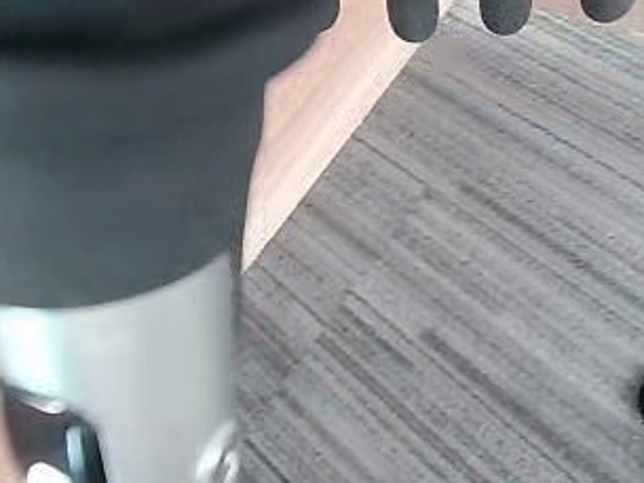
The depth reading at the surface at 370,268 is 0.66 m.
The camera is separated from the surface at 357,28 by 0.67 m.
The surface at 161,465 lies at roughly 0.08 m from the camera.
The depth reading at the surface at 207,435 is 0.08 m.
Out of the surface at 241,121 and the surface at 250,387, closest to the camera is the surface at 241,121.
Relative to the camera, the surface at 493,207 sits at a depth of 0.64 m.
